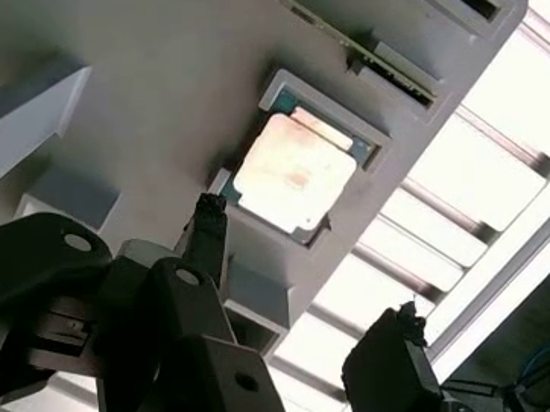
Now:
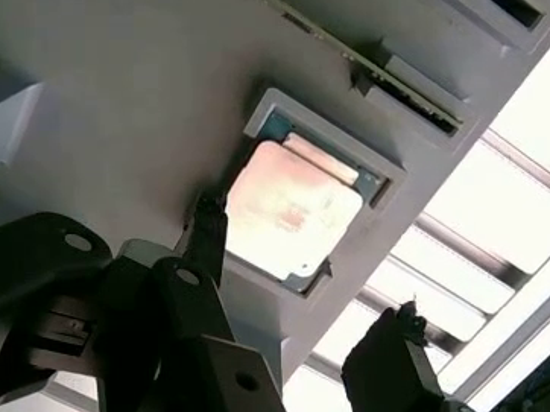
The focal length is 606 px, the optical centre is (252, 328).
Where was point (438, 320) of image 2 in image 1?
[422, 272]
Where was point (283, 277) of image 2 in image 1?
[290, 230]
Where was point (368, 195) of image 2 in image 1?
[361, 159]
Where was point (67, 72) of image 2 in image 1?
[112, 56]
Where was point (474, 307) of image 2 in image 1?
[453, 261]
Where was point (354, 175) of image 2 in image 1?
[349, 142]
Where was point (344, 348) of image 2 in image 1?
[341, 298]
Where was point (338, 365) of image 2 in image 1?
[336, 313]
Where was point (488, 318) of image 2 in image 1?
[465, 271]
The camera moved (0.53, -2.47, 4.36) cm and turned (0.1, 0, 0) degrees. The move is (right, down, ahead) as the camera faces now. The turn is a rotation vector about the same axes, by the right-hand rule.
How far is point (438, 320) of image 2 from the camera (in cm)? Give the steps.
Same point in image 1: (422, 272)
Lens distortion: small
Without the rotation = (422, 272) rotated by (-0.1, 0, 0) degrees = (422, 273)
Parallax in y = 273 - 320 = -47 px
Pixels from centre = 273 - 328 = -55 px
Depth = (focal length * move down - pixels from centre * move ahead) / parallax = (606 * (-2.47) - (-55) * 4.36) / (-47) = (-1496.82 - (-239.8)) / (-47) = -1257.02 / (-47) = 26.7 cm
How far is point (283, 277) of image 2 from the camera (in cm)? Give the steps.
Same point in image 1: (290, 230)
Lens distortion: small
Without the rotation = (290, 230) rotated by (-0.1, 0, 0) degrees = (290, 231)
Parallax in y = 231 - 277 = -46 px
Pixels from centre = 231 - 328 = -97 px
Depth = (focal length * move down - pixels from centre * move ahead) / parallax = (606 * (-2.47) - (-97) * 4.36) / (-46) = (-1496.82 - (-422.92)) / (-46) = -1073.9 / (-46) = 23.3 cm
